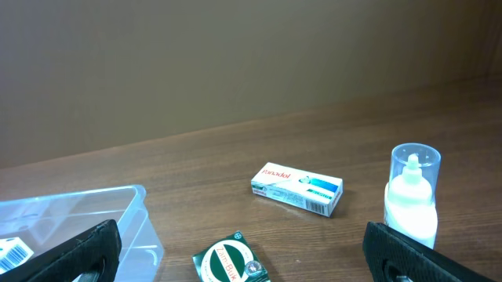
Distance the end effector must still advance to come level with the small white bottle, in mm? Tell me briefly.
72mm or so.
Figure out the distance from the fingertips to the container at (44, 219). [mm] Tell me briefly.
Around 383mm, I'd say.
In which direction and by how much should the end effector translate sideways to align with the small white bottle, in mm? Tell me briefly.
116mm to the right, more or less.
Left or right of the claw is the green Zam-Buk box at (227, 263)? Tell me briefly.
Looks like left.
would 50mm of forward travel leave the gripper short of the green Zam-Buk box at (227, 263)
yes
vertical distance from gripper axis to the green Zam-Buk box at (227, 263) (end-effector frame), in mm? Tell me briefly.
Go 153mm down.
